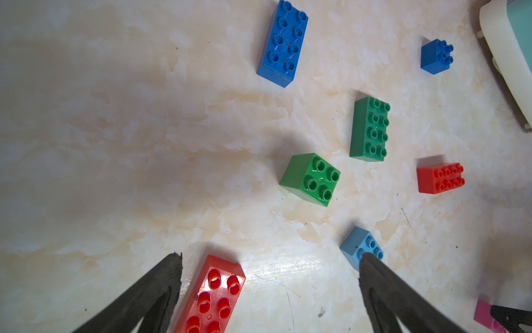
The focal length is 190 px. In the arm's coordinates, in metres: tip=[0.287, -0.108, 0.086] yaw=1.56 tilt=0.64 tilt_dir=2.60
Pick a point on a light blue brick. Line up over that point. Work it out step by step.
Light blue brick: at (358, 246)
Spot straight below the gripper: (237, 229)
Error right in the picture: about 0.120 m
Error up in the picture: about -0.024 m
Picture right, in the arm's axes = (cos(yaw), sin(yaw)) = (cos(1.56), sin(1.56)) = (0.011, 1.000)
Picture up, in the arm's axes = (-sin(yaw), cos(yaw)) = (-1.000, 0.011)
Move = error right * picture right + error up * picture up = 0.120 * (0.011, 1.000) + (-0.024) * (-1.000, 0.011) = (0.025, 0.120) m
Target = tip + move = (0.287, -0.108) + (0.025, 0.120) = (0.312, 0.012) m
Length of the move = sqrt(0.025^2 + 0.120^2) = 0.123 m
Lined up already (within 0.02 m)? 0.123 >= 0.02, so no
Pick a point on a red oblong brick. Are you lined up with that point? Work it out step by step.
Red oblong brick: at (212, 294)
Spot straight below the gripper: (237, 229)
Error right in the picture: about -0.022 m
Error up in the picture: about -0.038 m
Picture right, in the arm's axes = (cos(yaw), sin(yaw)) = (cos(1.56), sin(1.56)) = (0.011, 1.000)
Picture up, in the arm's axes = (-sin(yaw), cos(yaw)) = (-1.000, 0.011)
Move = error right * picture right + error up * picture up = -0.022 * (0.011, 1.000) + (-0.038) * (-1.000, 0.011) = (0.038, -0.022) m
Target = tip + move = (0.287, -0.108) + (0.038, -0.022) = (0.325, -0.130) m
Length of the move = sqrt(0.038^2 + (-0.022)^2) = 0.044 m
Lined up (within 0.02 m)? 0.044 >= 0.02, so no
